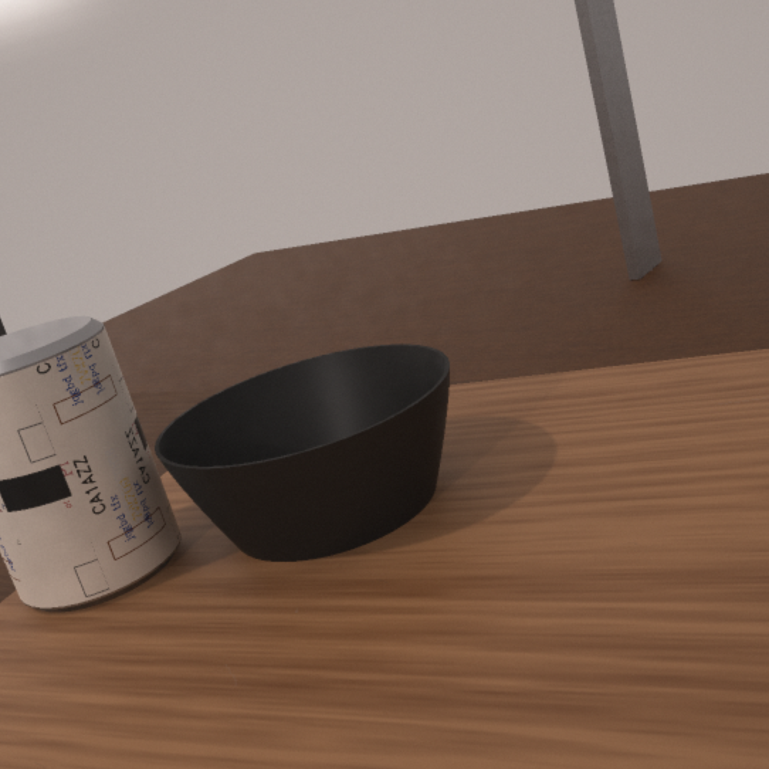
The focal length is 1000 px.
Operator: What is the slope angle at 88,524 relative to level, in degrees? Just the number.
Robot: 90
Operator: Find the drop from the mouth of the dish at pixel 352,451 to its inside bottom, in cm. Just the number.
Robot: 5
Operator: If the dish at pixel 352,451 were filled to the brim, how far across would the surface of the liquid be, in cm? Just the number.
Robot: 13
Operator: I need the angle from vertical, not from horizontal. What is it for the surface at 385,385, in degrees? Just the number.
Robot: 20
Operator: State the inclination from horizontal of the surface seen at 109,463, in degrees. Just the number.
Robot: 90
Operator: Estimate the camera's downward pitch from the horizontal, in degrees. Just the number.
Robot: 17
